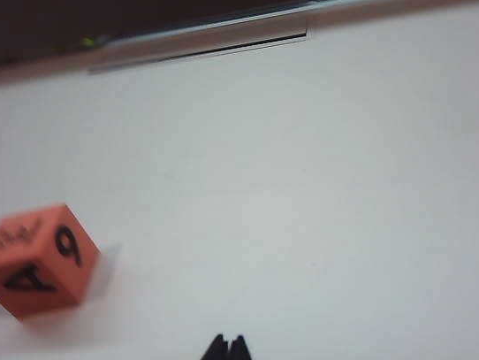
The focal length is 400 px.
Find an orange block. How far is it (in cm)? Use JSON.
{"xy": [40, 259], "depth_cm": 25.0}
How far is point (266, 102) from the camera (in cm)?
45.1
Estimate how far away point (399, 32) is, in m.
0.525
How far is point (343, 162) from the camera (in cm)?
33.2
